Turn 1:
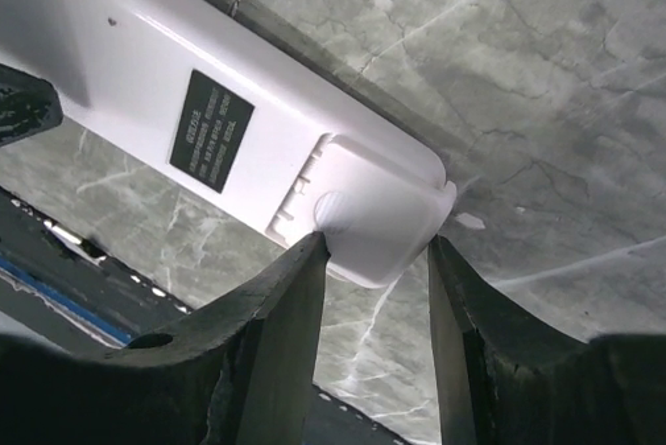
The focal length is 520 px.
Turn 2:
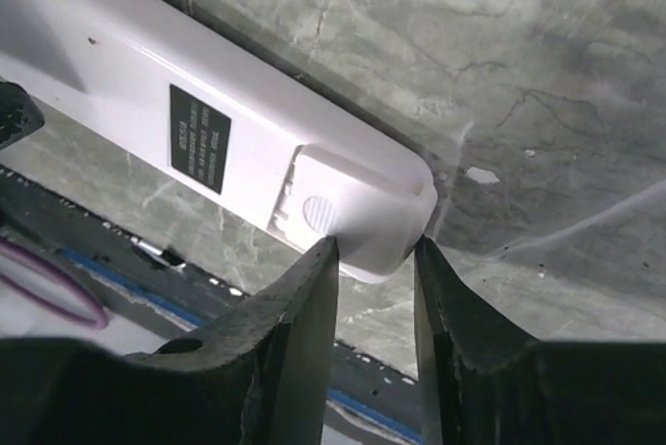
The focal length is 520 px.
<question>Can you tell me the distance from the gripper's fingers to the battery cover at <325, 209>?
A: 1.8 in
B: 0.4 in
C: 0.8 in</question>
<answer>C</answer>
